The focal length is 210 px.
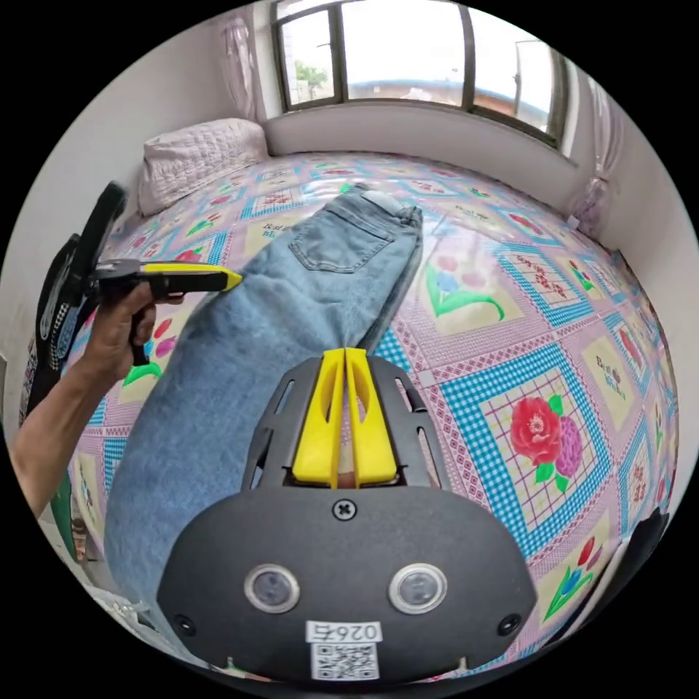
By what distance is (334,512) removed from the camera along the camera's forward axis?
4.8 centimetres

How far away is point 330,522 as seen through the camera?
0.046 meters

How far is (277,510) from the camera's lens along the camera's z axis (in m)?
0.047

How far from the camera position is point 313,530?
4.3 cm

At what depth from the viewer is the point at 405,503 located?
0.050 metres

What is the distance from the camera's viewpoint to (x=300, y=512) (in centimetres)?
4.8

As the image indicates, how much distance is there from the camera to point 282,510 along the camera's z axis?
0.156ft
